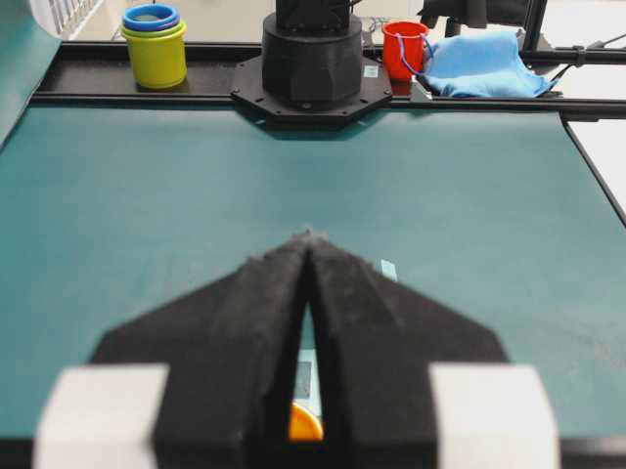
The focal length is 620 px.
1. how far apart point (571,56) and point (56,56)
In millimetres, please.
831 millimetres
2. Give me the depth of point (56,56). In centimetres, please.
94.2 centimetres
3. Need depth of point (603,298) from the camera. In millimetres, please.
562 millimetres
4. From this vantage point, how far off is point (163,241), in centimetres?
60.4 centimetres
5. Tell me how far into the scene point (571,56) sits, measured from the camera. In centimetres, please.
103.8 centimetres
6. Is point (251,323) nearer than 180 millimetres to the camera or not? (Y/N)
Y
